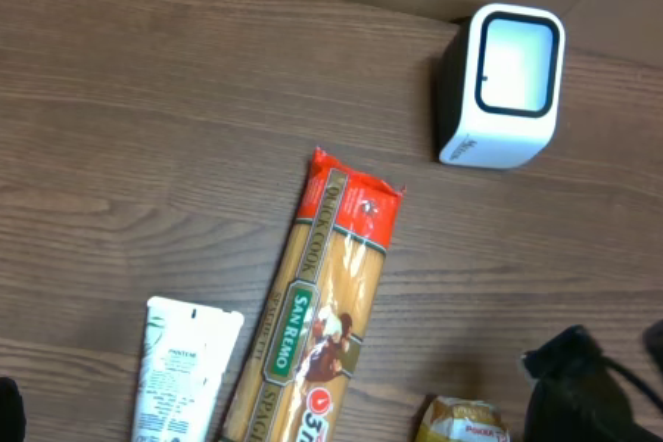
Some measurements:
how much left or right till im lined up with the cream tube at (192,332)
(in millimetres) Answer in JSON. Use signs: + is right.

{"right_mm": -58}

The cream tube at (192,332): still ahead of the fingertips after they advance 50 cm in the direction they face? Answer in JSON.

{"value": false}

